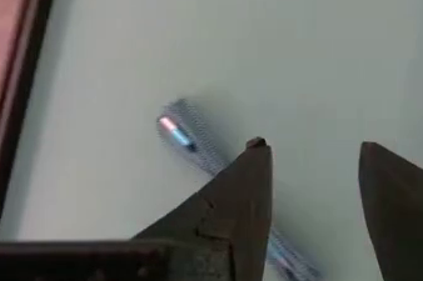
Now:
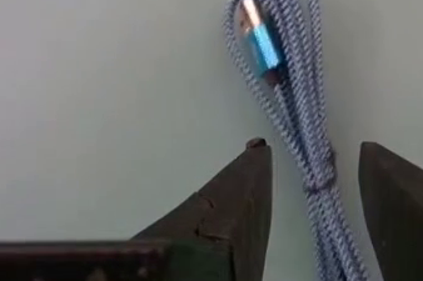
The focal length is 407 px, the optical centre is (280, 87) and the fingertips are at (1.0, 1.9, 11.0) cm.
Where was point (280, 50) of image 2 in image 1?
[188, 136]
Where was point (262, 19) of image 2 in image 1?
[174, 125]
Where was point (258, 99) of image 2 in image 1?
[182, 161]
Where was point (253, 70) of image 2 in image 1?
[175, 149]
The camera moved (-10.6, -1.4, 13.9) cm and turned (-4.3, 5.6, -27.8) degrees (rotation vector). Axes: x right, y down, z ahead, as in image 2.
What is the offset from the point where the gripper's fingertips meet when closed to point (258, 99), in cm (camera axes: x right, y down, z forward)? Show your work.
Match in image 1: (182, 161)
Lens distortion: small
With the camera's turn undone = (182, 161) rotated by (4.3, -5.6, 27.8) degrees = (124, 68)
Shift in x = 124 − 258 = -134 px
Pixels from centre = 124 − 280 = -156 px
Depth = (focal length × move right − pixels from centre × move ahead) / shift = (407 × (-10.6) − (-156) × 13.9) / (-134) = (-4314.2 − (-2168.4)) / (-134) = -2145.8 / (-134) = 16.0 cm
Right of the camera = (x − centre x) × depth / focal length = (258 − 280) × 16.0 / 407 = -0.9 cm
Down from the camera = (y − centre y) × depth / focal length = (99 − 87) × 16.0 / 407 = 0.5 cm
From the fingertips = (right, down, depth) − fingertips = (-0.9, 0.5, 16.0) − (1.0, 1.9, 11.0) = (-1.9, -1.4, 5.0) cm
Between the fingers? no
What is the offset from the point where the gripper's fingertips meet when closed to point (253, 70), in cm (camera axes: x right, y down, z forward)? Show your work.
Match in image 1: (175, 149)
Lens distortion: small
With the camera's turn undone = (175, 149) rotated by (4.3, -5.6, 27.8) degrees = (123, 54)
Shift in x = 123 − 253 = -130 px
Pixels from centre = 123 − 280 = -157 px
Depth = (focal length × move right − pixels from centre × move ahead) / shift = (407 × (-10.6) − (-157) × 13.9) / (-130) = (-4314.2 − (-2182.3)) / (-130) = -2131.9 / (-130) = 16.4 cm
Right of the camera = (x − centre x) × depth / focal length = (253 − 280) × 16.4 / 407 = -1.1 cm
Down from the camera = (y − centre y) × depth / focal length = (70 − 87) × 16.4 / 407 = -0.7 cm
From the fingertips = (right, down, depth) − fingertips = (-1.1, -0.7, 16.4) − (1.0, 1.9, 11.0) = (-2.1, -2.6, 5.4) cm
Between the fingers? no
